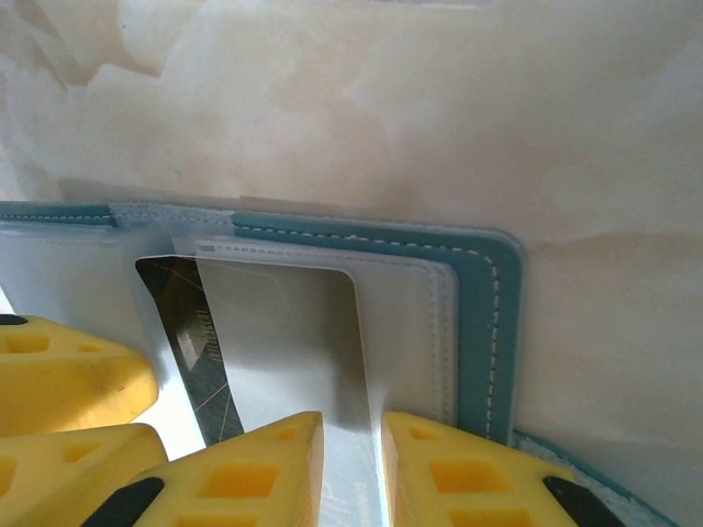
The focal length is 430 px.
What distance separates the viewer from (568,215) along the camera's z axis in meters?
0.062

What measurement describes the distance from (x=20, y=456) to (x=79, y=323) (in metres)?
0.063

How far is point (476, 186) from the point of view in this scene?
0.218 ft

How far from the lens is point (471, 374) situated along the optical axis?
78mm

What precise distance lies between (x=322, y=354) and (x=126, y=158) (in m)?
0.068

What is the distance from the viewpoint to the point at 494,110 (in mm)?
60

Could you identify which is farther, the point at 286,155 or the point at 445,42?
the point at 286,155

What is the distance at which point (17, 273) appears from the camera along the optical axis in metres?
0.132

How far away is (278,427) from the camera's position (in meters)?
0.080

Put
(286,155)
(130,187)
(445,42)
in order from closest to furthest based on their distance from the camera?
(445,42)
(286,155)
(130,187)

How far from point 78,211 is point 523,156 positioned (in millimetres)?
114

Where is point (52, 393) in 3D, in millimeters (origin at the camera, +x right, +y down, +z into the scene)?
(-71, 30, 101)

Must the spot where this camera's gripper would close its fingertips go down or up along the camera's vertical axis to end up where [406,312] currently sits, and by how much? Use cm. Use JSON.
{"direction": "up", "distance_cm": 2.7}

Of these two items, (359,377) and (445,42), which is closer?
(445,42)

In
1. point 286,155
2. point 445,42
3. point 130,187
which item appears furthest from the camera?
point 130,187

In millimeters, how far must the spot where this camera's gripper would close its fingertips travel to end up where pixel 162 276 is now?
59

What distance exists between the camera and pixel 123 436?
8.1 centimetres

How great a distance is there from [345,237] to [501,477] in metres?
0.047

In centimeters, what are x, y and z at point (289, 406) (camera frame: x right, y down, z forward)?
(-1.5, 3.4, 10.6)

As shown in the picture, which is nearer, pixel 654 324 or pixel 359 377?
pixel 654 324

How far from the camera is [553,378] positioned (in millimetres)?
75

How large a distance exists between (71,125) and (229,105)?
0.184 ft

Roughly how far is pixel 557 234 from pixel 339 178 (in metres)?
0.037

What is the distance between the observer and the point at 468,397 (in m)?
0.081

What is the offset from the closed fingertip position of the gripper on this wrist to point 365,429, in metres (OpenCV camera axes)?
(0.002, 0.001, 0.004)

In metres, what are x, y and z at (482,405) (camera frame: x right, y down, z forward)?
(0.024, 0.025, 0.080)

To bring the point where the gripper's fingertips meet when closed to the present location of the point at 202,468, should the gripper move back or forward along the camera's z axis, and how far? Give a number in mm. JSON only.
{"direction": "back", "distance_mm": 27}
